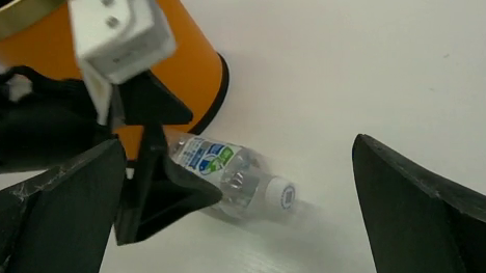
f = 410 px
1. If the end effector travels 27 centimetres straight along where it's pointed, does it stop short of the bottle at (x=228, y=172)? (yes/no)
No.
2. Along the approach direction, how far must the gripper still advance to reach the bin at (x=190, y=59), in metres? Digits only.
0.286
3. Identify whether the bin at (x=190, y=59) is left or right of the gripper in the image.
left
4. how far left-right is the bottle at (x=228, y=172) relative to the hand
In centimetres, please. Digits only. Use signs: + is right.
-1.7
